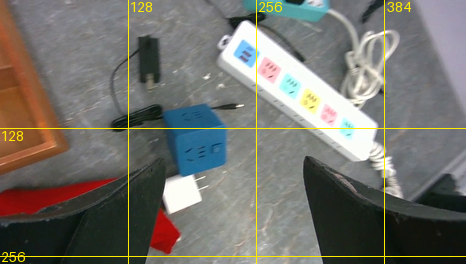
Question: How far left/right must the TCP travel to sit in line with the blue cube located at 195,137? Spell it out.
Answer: Left by four centimetres.

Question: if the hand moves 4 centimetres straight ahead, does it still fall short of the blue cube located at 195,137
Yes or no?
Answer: Yes.

